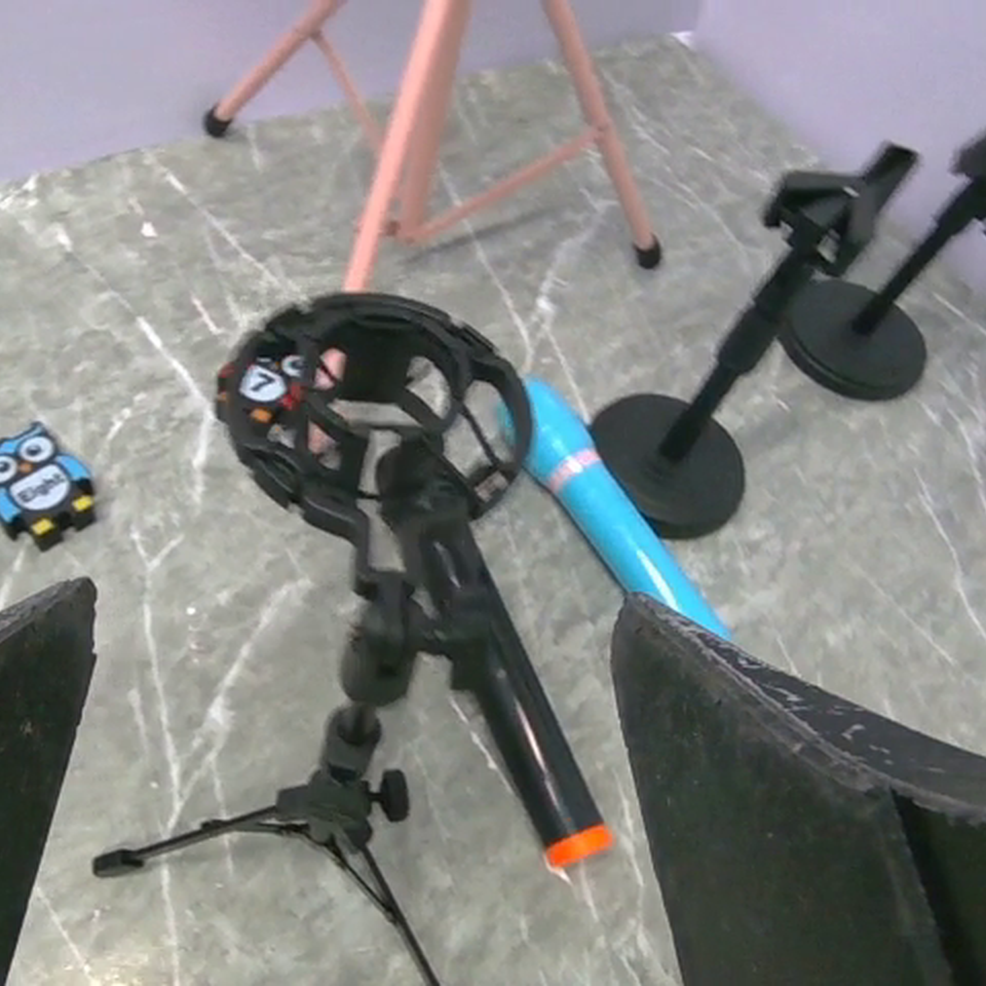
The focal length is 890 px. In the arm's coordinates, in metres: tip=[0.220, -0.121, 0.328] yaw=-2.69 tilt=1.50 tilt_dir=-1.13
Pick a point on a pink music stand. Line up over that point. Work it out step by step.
Pink music stand: at (399, 138)
Where the gripper would land: (269, 924)
Gap right in the picture ~ 0.028 m
Gap up in the picture ~ 0.350 m
Picture right, in the arm's axes = (cos(yaw), sin(yaw)) = (cos(-2.69), sin(-2.69)) = (-0.900, -0.436)
Picture up, in the arm's axes = (-sin(yaw), cos(yaw)) = (0.436, -0.900)
Move = gap right * picture right + gap up * picture up = 0.028 * (-0.900, -0.436) + 0.350 * (0.436, -0.900) = (0.127, -0.327) m
New position = tip + move = (0.220, -0.121) + (0.127, -0.327) = (0.347, -0.448) m
Length of the move = sqrt(0.127**2 + (-0.327)**2) = 0.351 m
Lined up before moving (within 0.02 m)? 0.351 >= 0.02, so no
